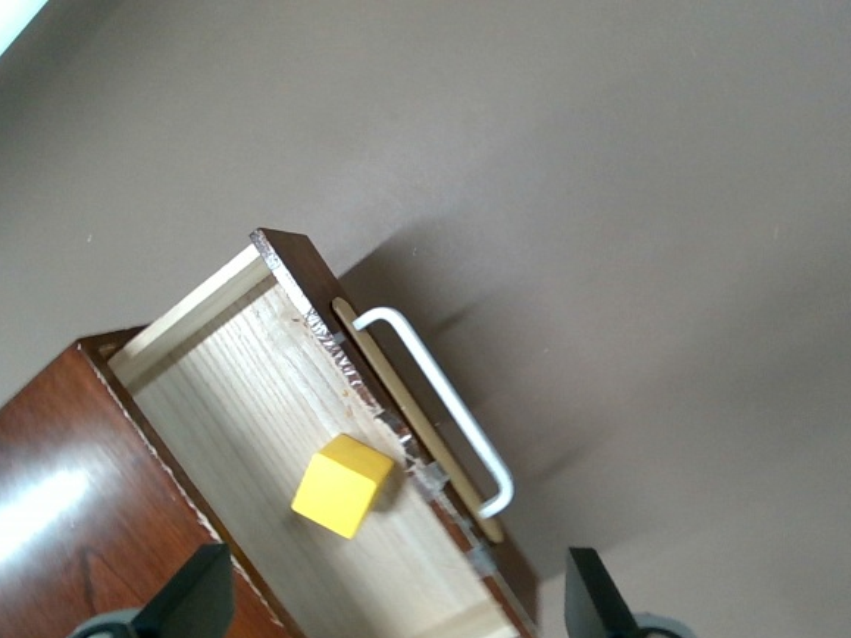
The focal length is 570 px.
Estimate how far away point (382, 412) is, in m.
0.37
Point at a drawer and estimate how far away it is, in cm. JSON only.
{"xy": [250, 374], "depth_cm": 45.1}
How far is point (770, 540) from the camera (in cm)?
50.7
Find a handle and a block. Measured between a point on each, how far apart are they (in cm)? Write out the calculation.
Handle: pixel (494, 506), depth ≈ 39.8 cm
Block: pixel (341, 484), depth ≈ 39.8 cm
Offset across the image ≈ 10.8 cm
Depth offset = 39.8 - 39.8 = 0.0 cm
Straight-line distance = sqrt(offset across the image^2 + depth offset^2) = sqrt(10.8^2 + 0.0^2) = 10.8 cm
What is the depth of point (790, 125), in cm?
44.4
